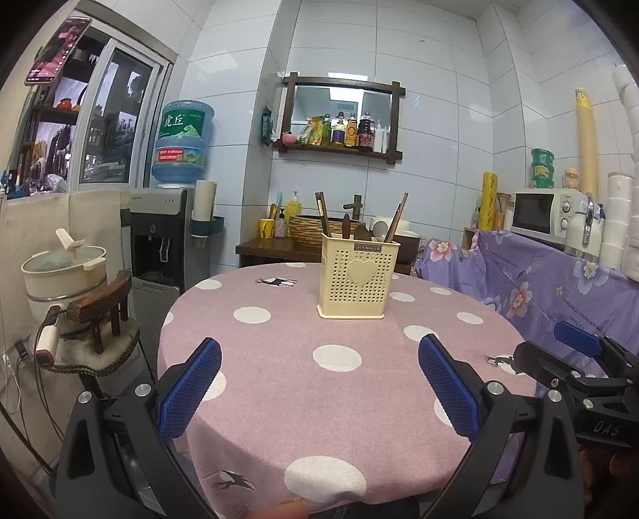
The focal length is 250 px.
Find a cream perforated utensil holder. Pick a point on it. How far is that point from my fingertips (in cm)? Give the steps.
Where the fingertips would meet: at (319, 331), depth ≈ 13.1 cm
Cream perforated utensil holder: at (357, 275), depth ≈ 44.5 cm
Ahead = object depth − fingertip depth = 44.5 − 13.1 = 31.4 cm
Right of the fingertips ≈ 6.9 cm
Down from the fingertips ≈ -2.1 cm
Straight-line distance = √(ahead² + right² + down²) = √(31.4² + 6.9² + (-2.1)²) = 32.2 cm
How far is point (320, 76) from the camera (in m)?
1.235
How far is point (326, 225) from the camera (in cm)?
46.9
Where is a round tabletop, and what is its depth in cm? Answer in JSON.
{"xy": [279, 407], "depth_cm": 23.3}
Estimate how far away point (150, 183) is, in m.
0.960
